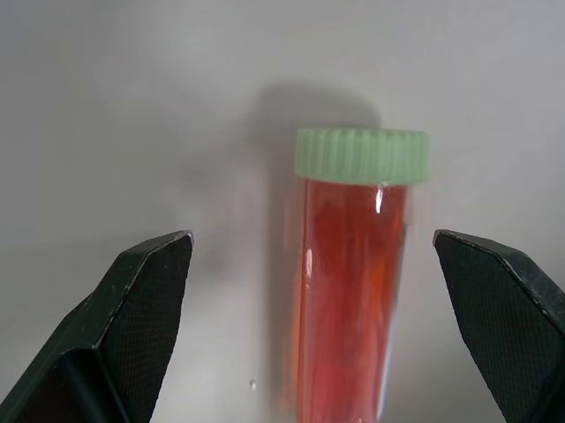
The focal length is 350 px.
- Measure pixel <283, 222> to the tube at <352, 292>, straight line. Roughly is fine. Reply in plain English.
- Somewhere around 3 cm.
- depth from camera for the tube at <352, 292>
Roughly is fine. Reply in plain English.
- I'd estimate 10 cm.
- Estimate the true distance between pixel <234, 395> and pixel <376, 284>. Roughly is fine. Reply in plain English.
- Estimated: 7 cm.
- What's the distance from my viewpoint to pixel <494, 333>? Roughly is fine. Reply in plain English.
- About 7 cm from the camera.
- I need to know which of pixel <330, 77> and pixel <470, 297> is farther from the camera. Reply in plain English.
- Pixel <330, 77> is deeper.
